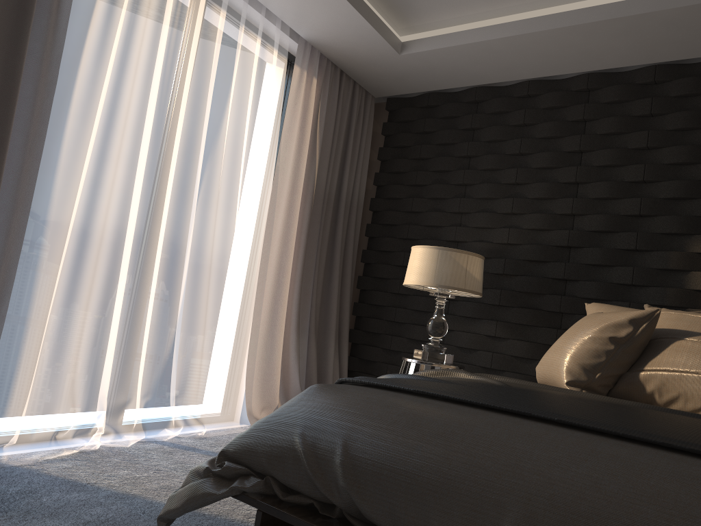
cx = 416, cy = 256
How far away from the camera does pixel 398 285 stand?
427 centimetres

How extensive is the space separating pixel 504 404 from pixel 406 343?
8.43ft

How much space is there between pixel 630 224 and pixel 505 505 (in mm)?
2512

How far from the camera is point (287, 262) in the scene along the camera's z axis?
3851 millimetres

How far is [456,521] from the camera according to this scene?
1323 mm

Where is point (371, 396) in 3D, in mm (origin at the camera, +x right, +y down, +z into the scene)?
(-133, 405, 1755)

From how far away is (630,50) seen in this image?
340 centimetres

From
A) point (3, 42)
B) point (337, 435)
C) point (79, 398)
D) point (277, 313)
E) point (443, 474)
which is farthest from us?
point (277, 313)

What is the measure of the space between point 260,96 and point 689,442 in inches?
121

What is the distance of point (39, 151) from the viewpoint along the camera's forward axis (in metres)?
2.42

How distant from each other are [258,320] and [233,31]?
170cm

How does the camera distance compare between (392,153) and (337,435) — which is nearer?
(337,435)

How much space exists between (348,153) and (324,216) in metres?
0.54

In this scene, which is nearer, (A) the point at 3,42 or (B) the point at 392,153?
(A) the point at 3,42

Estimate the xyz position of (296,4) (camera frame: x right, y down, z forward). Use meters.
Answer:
(-0.69, -1.45, 3.46)

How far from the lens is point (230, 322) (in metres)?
3.60

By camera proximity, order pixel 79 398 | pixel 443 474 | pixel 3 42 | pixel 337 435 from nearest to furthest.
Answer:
1. pixel 443 474
2. pixel 337 435
3. pixel 3 42
4. pixel 79 398

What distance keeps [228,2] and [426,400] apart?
2682 mm

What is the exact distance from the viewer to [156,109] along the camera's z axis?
119 inches

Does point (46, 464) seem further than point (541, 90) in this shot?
No

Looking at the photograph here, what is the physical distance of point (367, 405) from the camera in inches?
66.3

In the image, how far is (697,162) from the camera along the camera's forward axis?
10.8ft

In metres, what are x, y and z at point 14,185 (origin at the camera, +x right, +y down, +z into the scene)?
(-1.54, -0.27, 2.31)
